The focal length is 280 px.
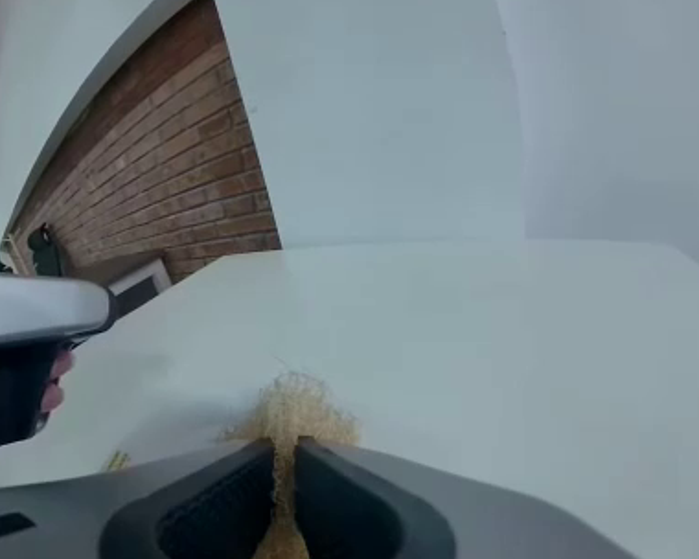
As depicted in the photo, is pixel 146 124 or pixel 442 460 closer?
pixel 442 460

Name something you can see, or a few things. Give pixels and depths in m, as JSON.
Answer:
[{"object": "scrubber", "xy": [287, 427], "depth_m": 0.104}]

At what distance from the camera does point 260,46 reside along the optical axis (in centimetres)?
36.4

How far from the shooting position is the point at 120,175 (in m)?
0.840

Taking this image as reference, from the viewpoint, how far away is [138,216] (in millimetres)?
905

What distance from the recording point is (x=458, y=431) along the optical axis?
15.0 centimetres

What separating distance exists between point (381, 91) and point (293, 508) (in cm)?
44.4

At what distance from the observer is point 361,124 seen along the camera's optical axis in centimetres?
38.2

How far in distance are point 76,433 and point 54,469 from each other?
41mm

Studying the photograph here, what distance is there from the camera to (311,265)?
0.413 metres

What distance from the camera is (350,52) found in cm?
33.8

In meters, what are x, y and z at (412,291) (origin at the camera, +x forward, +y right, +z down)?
(0.303, 0.068, 0.012)

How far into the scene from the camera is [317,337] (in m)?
0.252

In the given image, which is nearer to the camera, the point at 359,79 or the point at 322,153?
the point at 359,79

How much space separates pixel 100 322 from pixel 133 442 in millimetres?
129

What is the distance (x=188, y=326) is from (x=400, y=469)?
308mm

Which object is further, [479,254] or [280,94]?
[280,94]

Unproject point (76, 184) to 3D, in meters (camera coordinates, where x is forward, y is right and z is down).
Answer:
(0.967, -1.356, -0.531)
